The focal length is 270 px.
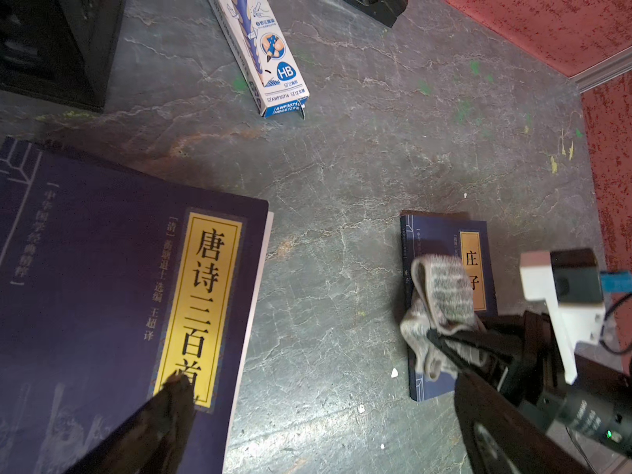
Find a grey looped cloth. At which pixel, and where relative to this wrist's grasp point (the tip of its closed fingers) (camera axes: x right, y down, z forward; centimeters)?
[447, 295], offset (12.9, 0.5, 16.8)

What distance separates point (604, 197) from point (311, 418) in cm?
80.0

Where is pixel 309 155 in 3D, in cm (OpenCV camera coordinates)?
(-0.6, -7.5, 26.3)

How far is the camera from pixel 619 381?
8.14 inches

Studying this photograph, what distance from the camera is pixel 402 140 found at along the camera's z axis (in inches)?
12.69

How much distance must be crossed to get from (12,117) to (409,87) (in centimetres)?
37.0

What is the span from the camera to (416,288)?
0.890ft

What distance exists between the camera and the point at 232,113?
0.23 meters

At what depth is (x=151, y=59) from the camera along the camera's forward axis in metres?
0.21

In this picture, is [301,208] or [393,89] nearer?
[301,208]

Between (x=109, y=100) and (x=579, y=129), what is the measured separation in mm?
833

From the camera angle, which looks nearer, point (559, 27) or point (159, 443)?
point (159, 443)

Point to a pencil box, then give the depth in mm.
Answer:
(271,62), 241 mm

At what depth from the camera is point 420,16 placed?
0.37m

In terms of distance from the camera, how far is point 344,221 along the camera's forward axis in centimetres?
27.2

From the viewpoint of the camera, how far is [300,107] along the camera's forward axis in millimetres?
253

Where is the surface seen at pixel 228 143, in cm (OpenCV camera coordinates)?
(-7.5, -7.4, 23.0)

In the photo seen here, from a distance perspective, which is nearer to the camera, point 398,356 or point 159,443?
point 159,443

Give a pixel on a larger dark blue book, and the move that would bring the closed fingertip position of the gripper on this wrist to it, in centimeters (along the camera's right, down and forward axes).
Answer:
(72, 286), offset (-12.4, -2.7, 4.1)

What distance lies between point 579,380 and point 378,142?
0.889ft
